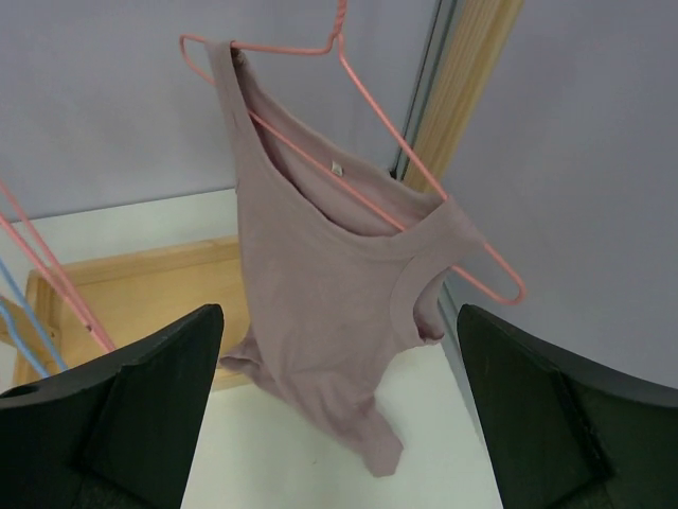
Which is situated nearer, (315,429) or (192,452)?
(192,452)

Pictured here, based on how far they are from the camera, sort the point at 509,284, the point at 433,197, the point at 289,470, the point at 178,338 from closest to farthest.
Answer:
the point at 178,338
the point at 433,197
the point at 289,470
the point at 509,284

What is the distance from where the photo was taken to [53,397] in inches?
2.69

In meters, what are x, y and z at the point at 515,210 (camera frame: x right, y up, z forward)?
(0.235, 0.066, 0.563)

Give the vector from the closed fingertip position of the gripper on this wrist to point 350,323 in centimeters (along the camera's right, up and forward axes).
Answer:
(1.0, -5.4, 32.0)

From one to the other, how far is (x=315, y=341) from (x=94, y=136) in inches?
18.58

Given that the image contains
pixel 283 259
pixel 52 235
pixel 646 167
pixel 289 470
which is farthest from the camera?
pixel 52 235

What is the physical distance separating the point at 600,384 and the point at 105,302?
73.2cm

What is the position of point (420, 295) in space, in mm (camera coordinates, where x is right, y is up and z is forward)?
(71, -34, 385)

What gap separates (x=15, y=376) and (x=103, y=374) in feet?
2.050

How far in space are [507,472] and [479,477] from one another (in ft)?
1.832

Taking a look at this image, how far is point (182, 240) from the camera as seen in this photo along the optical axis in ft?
2.446

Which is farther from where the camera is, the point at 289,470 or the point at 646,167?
the point at 289,470

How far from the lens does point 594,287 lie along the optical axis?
45.7 centimetres

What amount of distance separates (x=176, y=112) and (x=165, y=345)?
2.073 feet

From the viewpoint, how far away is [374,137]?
80.5 centimetres

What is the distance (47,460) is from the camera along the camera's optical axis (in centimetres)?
6.2

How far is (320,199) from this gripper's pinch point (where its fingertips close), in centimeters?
25.9

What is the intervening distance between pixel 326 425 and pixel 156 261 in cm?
37.9

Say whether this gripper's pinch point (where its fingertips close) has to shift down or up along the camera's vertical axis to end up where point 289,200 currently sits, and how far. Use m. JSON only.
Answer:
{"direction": "up", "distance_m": 0.078}

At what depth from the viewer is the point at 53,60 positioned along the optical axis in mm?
529

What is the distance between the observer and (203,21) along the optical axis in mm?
538

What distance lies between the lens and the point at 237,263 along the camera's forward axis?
2.369 ft

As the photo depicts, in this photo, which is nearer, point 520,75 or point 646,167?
point 646,167

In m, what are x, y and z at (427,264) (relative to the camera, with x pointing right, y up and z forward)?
(0.069, -0.005, 0.339)

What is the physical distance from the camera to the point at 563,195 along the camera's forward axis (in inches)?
18.71

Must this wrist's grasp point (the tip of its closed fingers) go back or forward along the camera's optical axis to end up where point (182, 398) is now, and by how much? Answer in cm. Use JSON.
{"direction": "back", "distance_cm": 3.7}
